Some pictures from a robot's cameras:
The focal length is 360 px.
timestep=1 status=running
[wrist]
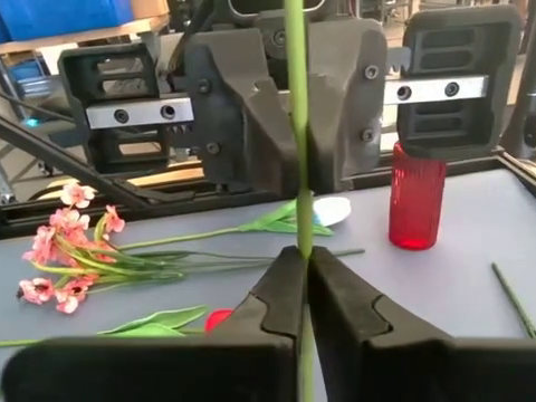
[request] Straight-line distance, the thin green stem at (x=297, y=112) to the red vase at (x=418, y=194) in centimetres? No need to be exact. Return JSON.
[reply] {"result_cm": 29}
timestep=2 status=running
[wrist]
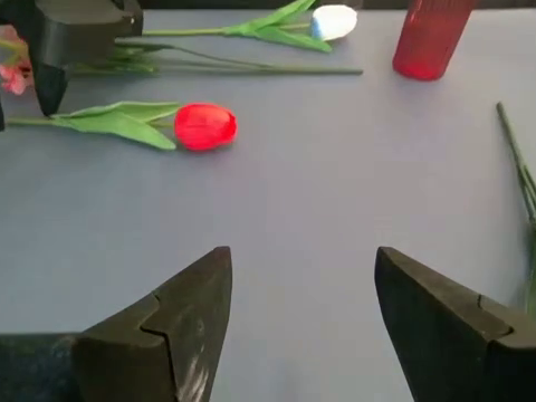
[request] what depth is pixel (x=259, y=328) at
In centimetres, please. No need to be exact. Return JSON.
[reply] {"result_cm": 20}
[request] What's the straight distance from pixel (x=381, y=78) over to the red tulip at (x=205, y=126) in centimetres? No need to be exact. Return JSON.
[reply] {"result_cm": 18}
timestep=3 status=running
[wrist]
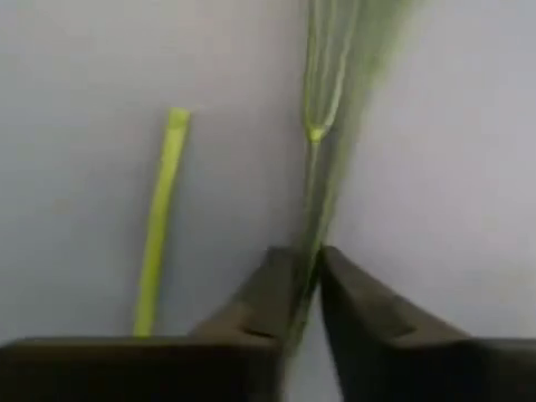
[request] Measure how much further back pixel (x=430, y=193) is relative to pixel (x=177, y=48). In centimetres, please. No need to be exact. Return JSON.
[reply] {"result_cm": 2}
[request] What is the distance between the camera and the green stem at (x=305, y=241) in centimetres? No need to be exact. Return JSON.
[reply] {"result_cm": 10}
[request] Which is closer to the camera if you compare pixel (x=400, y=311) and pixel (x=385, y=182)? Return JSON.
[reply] {"result": "pixel (x=400, y=311)"}
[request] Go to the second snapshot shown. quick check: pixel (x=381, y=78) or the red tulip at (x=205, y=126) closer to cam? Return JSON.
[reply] {"result": "red tulip at (x=205, y=126)"}
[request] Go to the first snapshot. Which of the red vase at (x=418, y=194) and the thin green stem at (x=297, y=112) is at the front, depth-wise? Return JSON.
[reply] {"result": "thin green stem"}
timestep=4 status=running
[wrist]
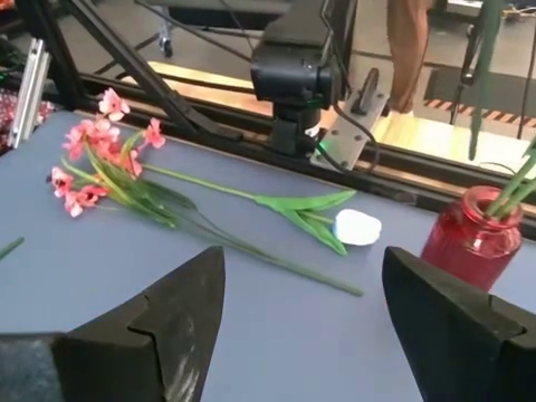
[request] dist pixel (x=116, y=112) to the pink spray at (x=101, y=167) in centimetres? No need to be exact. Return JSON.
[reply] {"result_cm": 7}
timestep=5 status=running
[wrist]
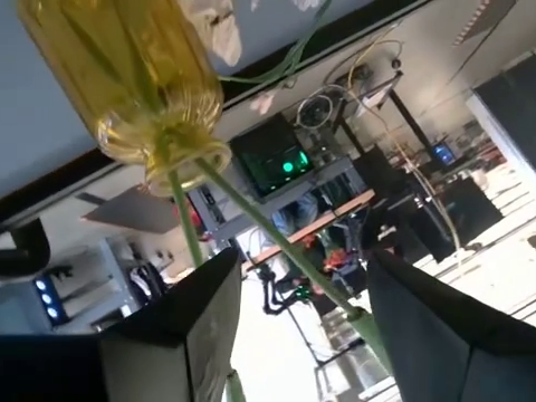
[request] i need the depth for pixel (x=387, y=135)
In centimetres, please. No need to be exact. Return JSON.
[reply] {"result_cm": 360}
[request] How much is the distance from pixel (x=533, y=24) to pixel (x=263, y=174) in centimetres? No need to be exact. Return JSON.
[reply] {"result_cm": 336}
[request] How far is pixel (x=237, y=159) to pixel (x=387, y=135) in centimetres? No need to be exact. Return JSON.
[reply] {"result_cm": 175}
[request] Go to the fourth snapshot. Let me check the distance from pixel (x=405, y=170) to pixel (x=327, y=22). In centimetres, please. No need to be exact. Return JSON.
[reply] {"result_cm": 18}
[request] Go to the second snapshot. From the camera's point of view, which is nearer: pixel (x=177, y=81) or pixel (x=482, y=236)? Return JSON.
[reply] {"result": "pixel (x=482, y=236)"}
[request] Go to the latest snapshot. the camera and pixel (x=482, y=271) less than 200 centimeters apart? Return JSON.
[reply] {"result": false}
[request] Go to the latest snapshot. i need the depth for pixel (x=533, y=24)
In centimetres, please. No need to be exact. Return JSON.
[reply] {"result_cm": 363}
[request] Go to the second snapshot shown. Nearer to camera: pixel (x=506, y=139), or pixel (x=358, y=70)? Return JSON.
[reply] {"result": "pixel (x=506, y=139)"}
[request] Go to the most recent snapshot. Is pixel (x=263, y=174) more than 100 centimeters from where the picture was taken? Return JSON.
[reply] {"result": true}
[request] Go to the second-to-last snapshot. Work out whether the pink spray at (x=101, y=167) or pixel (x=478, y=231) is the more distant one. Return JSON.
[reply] {"result": "pink spray at (x=101, y=167)"}
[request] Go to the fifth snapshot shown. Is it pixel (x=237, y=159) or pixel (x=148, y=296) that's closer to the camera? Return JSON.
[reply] {"result": "pixel (x=237, y=159)"}
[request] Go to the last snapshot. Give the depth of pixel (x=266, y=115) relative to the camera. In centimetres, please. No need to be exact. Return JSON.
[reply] {"result_cm": 254}
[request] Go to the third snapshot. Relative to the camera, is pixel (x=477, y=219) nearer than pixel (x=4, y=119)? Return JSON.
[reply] {"result": false}
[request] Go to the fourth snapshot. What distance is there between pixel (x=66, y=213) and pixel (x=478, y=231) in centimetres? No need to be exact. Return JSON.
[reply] {"result_cm": 40}
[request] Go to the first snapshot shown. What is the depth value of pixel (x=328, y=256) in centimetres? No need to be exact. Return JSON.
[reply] {"result_cm": 10}
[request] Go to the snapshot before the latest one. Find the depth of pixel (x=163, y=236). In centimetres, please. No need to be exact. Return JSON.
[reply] {"result_cm": 38}
